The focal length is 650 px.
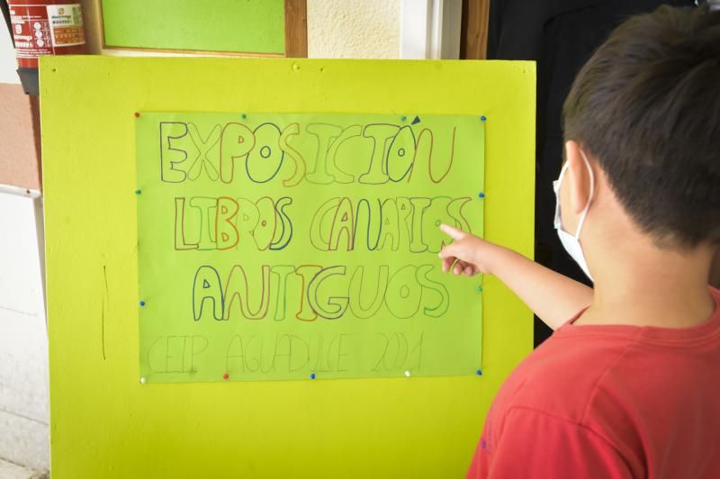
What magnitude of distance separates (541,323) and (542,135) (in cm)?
50

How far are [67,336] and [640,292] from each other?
106 centimetres

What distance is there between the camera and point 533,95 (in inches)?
51.6

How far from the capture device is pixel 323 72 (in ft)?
4.16

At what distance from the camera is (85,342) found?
1284 millimetres

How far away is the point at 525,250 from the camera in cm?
134

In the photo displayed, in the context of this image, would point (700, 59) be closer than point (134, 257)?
Yes

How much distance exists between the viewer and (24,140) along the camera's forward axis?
69.8 inches

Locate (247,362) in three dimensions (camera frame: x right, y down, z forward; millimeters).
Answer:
(-228, 248, 1311)

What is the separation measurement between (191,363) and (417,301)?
47 cm

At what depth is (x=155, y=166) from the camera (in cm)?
126

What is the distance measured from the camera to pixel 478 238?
1.20 meters

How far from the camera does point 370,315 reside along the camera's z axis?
132 cm

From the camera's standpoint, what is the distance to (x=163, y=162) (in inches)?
49.7

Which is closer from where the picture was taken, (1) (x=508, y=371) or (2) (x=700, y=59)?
(2) (x=700, y=59)

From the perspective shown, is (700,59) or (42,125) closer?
(700,59)

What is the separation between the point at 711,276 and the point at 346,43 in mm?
918

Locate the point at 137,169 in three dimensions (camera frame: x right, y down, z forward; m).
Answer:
(-0.43, -0.14, 1.26)

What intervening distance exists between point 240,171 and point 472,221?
18.7 inches

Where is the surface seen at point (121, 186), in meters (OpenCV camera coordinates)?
(-0.46, -0.10, 1.26)

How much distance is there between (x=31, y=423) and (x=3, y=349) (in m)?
0.24
